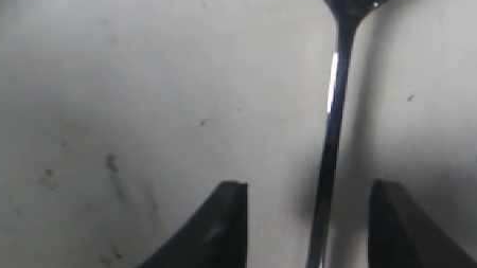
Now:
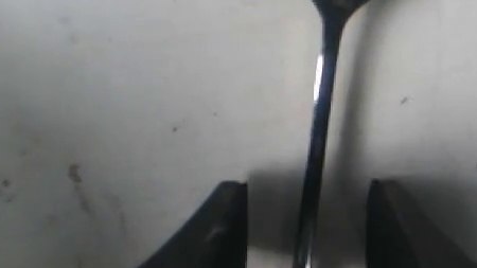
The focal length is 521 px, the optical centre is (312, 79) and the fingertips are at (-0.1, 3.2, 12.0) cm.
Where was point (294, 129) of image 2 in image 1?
[310, 123]
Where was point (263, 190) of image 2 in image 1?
[282, 177]
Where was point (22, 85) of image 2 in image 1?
[66, 82]
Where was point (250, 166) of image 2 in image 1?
[270, 158]
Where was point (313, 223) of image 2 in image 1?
[328, 208]
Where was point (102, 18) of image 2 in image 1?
[138, 21]
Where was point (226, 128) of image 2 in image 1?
[249, 123]
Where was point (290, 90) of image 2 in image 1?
[307, 87]
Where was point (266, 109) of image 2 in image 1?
[285, 105]
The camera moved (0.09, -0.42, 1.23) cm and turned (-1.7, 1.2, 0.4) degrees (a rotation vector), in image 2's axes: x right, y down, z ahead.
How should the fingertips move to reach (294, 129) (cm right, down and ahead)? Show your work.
In image 1: (310, 123)
Lens distortion: small
With the camera's turn undone = (310, 123) rotated by (1.7, -1.2, -0.4) degrees = (299, 108)
Shift in y = 108 - 129 = -21 px
Pixels from centre = 108 - 79 = 29 px
Depth = (focal length * move down - pixels from centre * move ahead) / shift = (521 * (-0.42) - 29 * 1.23) / (-21) = (-218.82 - 35.67) / (-21) = -254.49 / (-21) = 12.1 cm
Right of the camera = (x - centre x) * depth / focal length = (294 - 312) * 12.1 / 521 = -0.4 cm
Down from the camera = (y - centre y) * depth / focal length = (129 - 79) * 12.1 / 521 = 1.2 cm
From the fingertips = (right, down, depth) - fingertips = (-0.4, 1.2, 12.1) - (-0.1, 3.2, 12.0) = (-0.3, -2.0, 0.1) cm
If I closed now, would that point be between the fingertips? no
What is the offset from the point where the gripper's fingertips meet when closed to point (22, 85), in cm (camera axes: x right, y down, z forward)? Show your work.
In image 1: (66, 82)
Lens distortion: small
With the camera's turn undone = (66, 82) rotated by (1.7, -1.2, -0.4) degrees = (52, 68)
Shift in x = 52 - 22 = 30 px
Pixels from centre = 52 - 312 = -260 px
Depth = (focal length * move right - pixels from centre * move ahead) / shift = (521 * 0.09 - (-260) * 1.23) / 30 = (46.89 - (-319.8)) / 30 = 366.69 / 30 = 12.2 cm
Right of the camera = (x - centre x) * depth / focal length = (22 - 312) * 12.2 / 521 = -6.8 cm
Down from the camera = (y - centre y) * depth / focal length = (85 - 79) * 12.2 / 521 = 0.1 cm
From the fingertips = (right, down, depth) - fingertips = (-6.8, 0.1, 12.2) - (-0.1, 3.2, 12.0) = (-6.7, -3.1, 0.2) cm
If I closed now, would that point be between the fingertips? no
